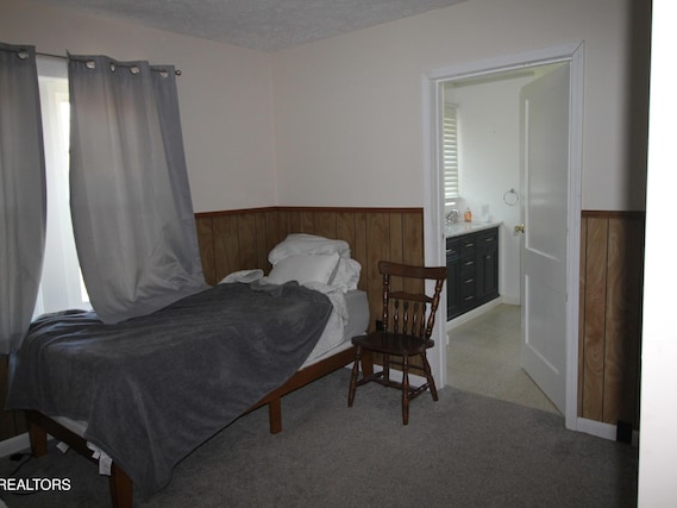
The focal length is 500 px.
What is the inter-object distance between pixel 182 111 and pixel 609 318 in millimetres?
3031

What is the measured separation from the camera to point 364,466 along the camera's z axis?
2.55 metres

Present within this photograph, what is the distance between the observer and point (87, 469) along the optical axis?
2616 millimetres

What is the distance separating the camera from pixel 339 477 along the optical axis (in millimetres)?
2465

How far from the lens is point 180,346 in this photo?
7.93 feet

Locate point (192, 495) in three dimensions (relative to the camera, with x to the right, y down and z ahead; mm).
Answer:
(-688, 1136, 2367)

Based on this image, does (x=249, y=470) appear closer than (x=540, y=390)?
Yes

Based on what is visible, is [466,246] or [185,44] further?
[466,246]

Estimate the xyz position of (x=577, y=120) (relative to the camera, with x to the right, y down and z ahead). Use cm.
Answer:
(128, -71, 267)

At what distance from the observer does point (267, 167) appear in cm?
422

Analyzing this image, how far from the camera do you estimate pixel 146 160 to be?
10.7 ft

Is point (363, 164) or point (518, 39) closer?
point (518, 39)

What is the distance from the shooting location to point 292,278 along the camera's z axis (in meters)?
3.53

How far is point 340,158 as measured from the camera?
12.6ft

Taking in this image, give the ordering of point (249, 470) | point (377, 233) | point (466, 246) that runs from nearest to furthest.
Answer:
point (249, 470)
point (377, 233)
point (466, 246)

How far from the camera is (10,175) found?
8.85 ft

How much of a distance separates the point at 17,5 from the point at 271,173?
6.66 feet

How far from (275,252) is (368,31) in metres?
1.73

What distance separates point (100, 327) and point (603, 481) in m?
2.66

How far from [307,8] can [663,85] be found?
283 cm

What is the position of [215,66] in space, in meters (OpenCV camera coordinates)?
(-0.92, -1.41, 3.77)

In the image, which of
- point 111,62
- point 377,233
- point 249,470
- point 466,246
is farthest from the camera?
point 466,246

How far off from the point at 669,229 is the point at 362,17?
305 cm
